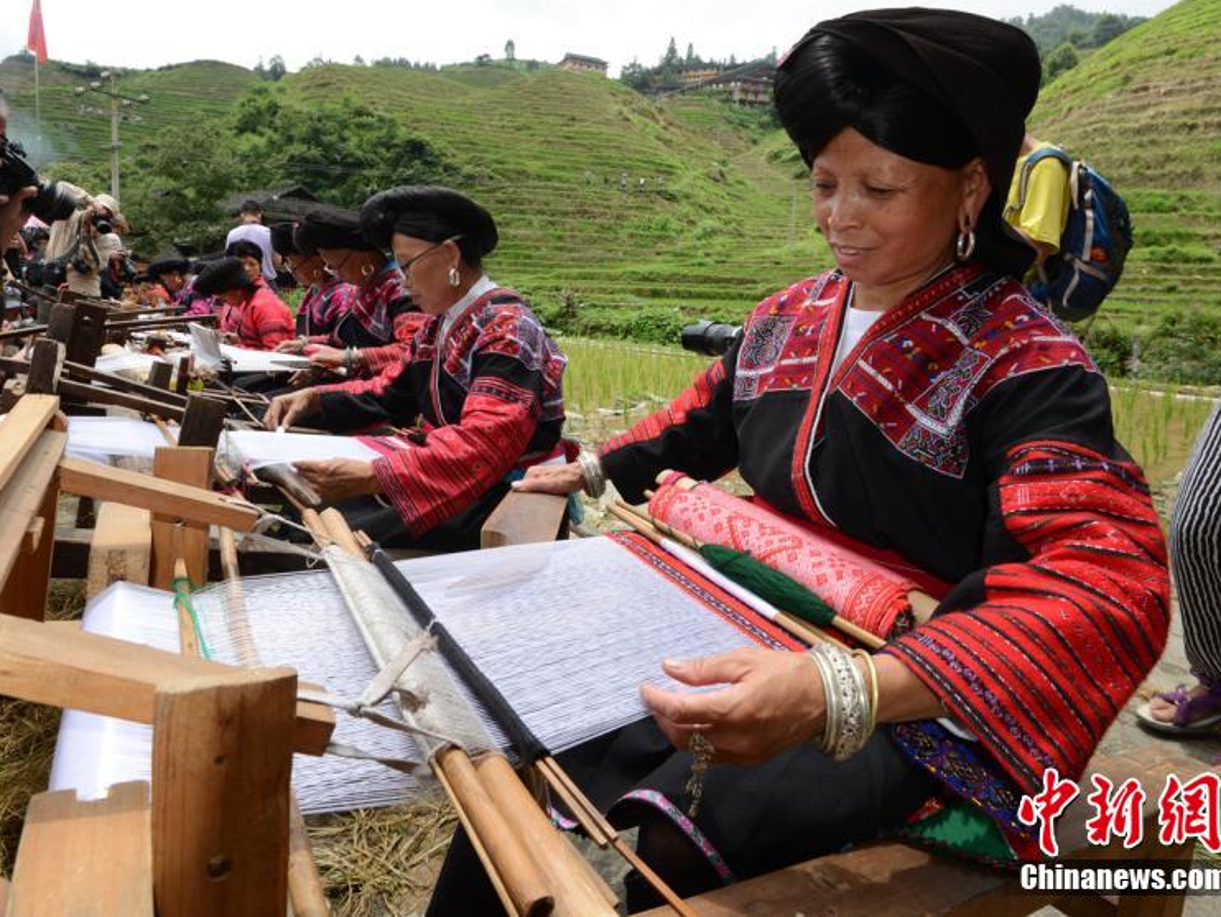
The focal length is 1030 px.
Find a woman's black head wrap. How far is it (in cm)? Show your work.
Position in the image: (920, 97)
Edges: (798, 41), (1019, 144)
Size in the image = sqrt((1019 - 798)^2 + (144 - 41)^2) = 244 px
Real size ≈ 27.0 cm
Depth = focal length * real size / size in the image = 1030 * 27.0 / 244 = 114.0 cm
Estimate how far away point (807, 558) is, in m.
1.231
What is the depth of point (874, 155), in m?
1.182
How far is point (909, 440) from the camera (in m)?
1.178
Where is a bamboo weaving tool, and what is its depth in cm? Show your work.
Position in the image: (520, 733)
Edges: (366, 542), (688, 914)
Size in the image = sqrt((688 - 366)^2 + (914 - 542)^2) = 492 px
Real size ≈ 45.2 cm
Depth = focal length * real size / size in the image = 1030 * 45.2 / 492 = 94.6 cm
